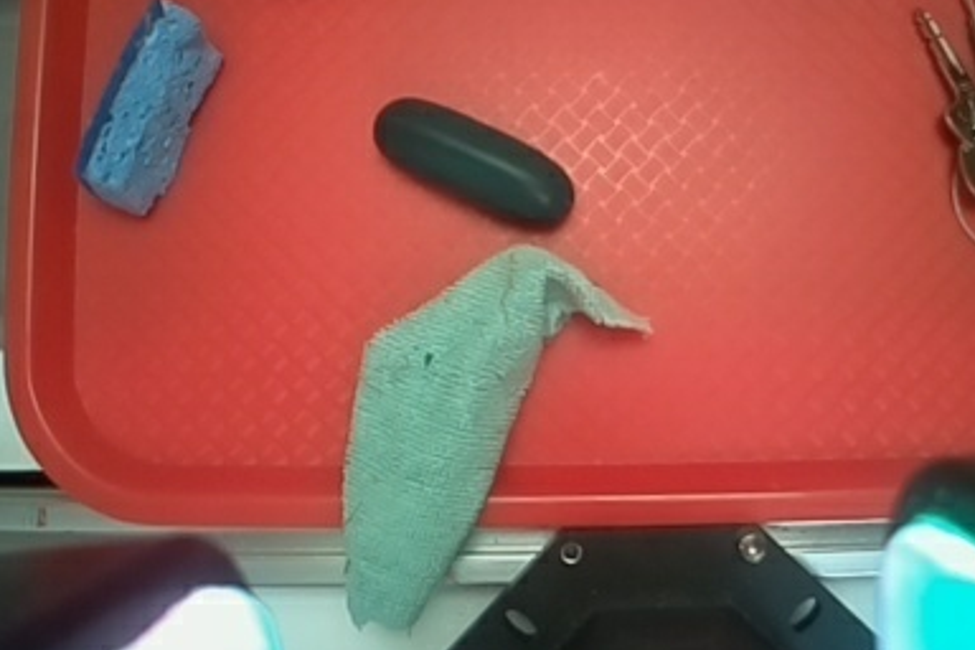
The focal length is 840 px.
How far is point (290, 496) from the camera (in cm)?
26.9
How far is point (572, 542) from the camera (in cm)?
27.0
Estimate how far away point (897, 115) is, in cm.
29.9
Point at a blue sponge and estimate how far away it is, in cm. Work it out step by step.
Pixel: (151, 102)
Edge pixels: (107, 205), (192, 14)
Apparent size = sqrt((192 - 107)^2 + (205 - 14)^2) = 209 px
Actual size: about 6.9 cm
Distance from the camera = focal length * actual size / apparent size = 840 * 6.9 / 209 = 27.7 cm
